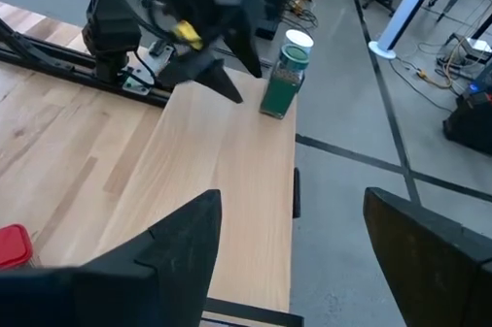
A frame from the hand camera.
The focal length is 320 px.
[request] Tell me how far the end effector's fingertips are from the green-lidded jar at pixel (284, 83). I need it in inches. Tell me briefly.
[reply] 14.9 inches from the fingertips.
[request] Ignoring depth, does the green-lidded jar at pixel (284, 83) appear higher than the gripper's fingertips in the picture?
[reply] Yes.
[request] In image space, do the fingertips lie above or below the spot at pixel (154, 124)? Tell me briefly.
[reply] The fingertips appear below the spot at pixel (154, 124) in the photo.
